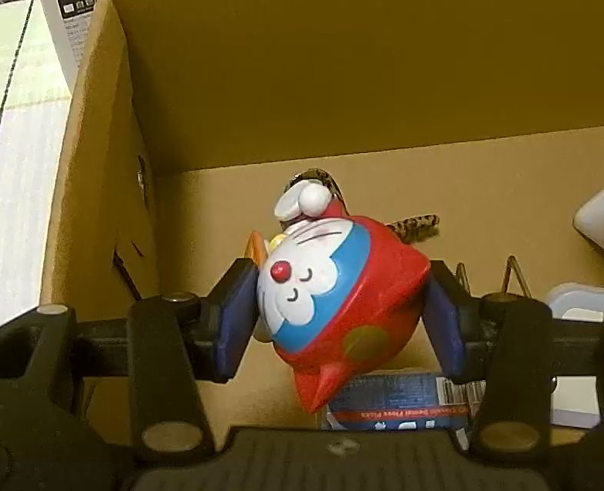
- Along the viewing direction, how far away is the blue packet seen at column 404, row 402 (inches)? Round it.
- 9 inches, roughly.
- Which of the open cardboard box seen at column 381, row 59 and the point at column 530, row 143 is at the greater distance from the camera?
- That would be the point at column 530, row 143.
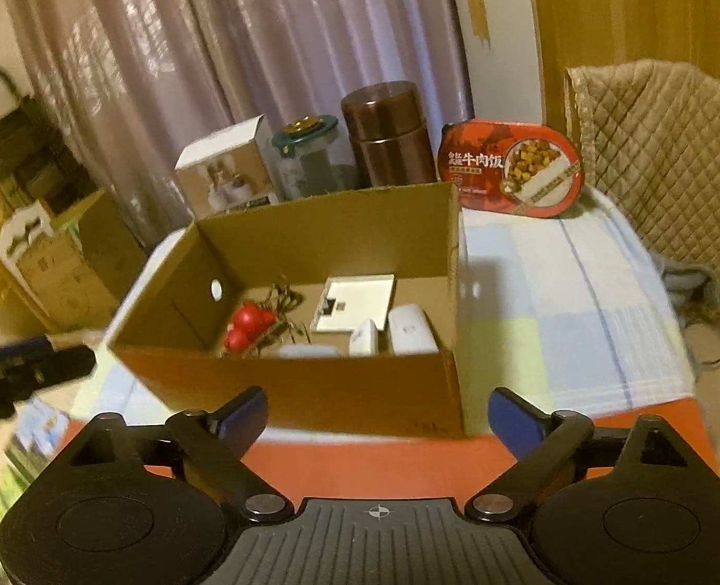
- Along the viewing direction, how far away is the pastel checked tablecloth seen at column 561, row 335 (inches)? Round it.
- 14 inches, roughly.
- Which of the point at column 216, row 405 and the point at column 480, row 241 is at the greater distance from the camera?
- That would be the point at column 480, row 241.
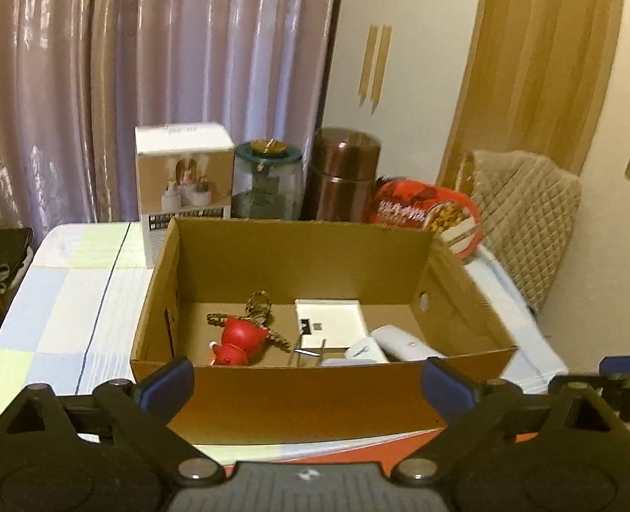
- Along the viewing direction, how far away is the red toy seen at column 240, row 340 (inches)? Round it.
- 16 inches, roughly.
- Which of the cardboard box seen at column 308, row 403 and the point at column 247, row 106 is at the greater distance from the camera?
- That would be the point at column 247, row 106.
